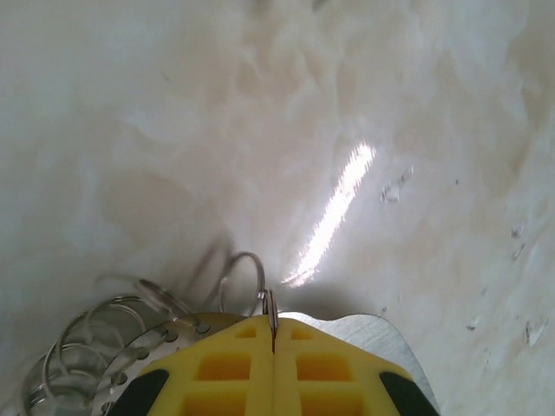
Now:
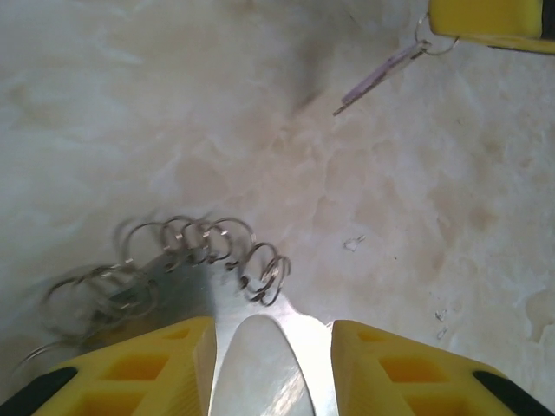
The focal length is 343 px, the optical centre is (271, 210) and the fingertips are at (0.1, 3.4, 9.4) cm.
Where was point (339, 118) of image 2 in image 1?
out of view
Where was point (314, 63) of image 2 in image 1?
out of view
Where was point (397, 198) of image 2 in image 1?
[458, 85]
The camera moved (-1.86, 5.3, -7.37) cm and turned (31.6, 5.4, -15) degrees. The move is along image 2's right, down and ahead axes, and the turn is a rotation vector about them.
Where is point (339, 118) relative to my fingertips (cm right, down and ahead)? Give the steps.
Match in image 1: out of view, so can't triangulate
Estimated depth ≈ 21.0 cm
Right of the camera = (x − centre x) × depth ÷ focal length = (339 − 271) × 21.0 ÷ 343 = 4.2 cm
Down from the camera = (y − centre y) × depth ÷ focal length = (118 − 210) × 21.0 ÷ 343 = -5.6 cm
Offset = (right, down, depth) − fingertips = (4.2, -5.6, 21.0) − (0.1, 3.4, 9.4) = (4.1, -9.0, 11.6) cm
Between the fingers? no
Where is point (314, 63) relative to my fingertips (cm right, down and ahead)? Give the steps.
Match in image 1: out of view, so can't triangulate
Estimated depth ≈ 21.3 cm
Right of the camera = (x − centre x) × depth ÷ focal length = (314 − 271) × 21.3 ÷ 343 = 2.7 cm
Down from the camera = (y − centre y) × depth ÷ focal length = (63 − 210) × 21.3 ÷ 343 = -9.1 cm
Offset = (right, down, depth) − fingertips = (2.7, -9.1, 21.3) − (0.1, 3.4, 9.4) = (2.6, -12.5, 11.9) cm
Between the fingers? no
